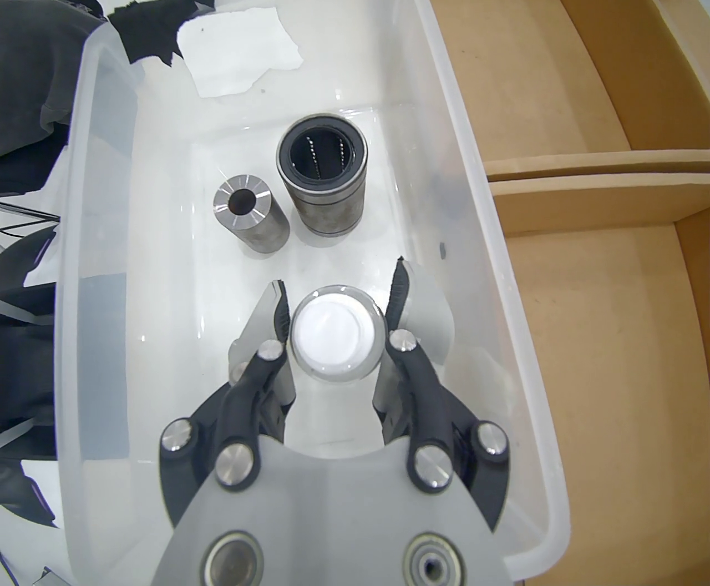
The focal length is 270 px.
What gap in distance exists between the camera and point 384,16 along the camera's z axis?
0.155 meters

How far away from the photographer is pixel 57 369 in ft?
0.358

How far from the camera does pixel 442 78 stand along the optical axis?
121 millimetres

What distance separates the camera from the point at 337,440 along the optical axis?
19.1 centimetres

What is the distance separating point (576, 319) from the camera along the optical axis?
189mm

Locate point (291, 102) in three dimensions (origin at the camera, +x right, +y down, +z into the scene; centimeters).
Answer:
(-4.5, -14.7, 21.1)

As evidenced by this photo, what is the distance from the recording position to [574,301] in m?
0.192

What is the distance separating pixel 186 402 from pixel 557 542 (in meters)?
0.225

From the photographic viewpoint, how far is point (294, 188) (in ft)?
0.475

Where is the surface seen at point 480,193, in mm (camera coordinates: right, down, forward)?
(57, -38, 111)

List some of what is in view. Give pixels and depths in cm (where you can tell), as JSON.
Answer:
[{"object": "bushing", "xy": [250, 212], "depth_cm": 16.6}, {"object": "bin", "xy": [472, 166], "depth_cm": 11.3}, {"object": "bearing", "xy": [321, 172]}]

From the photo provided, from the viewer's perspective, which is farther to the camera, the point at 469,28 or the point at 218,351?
the point at 469,28

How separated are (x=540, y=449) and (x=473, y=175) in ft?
0.360

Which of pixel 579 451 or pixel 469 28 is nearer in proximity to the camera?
pixel 579 451

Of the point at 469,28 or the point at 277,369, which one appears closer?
the point at 277,369

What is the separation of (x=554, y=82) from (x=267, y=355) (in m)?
0.331

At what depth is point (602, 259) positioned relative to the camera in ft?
0.642
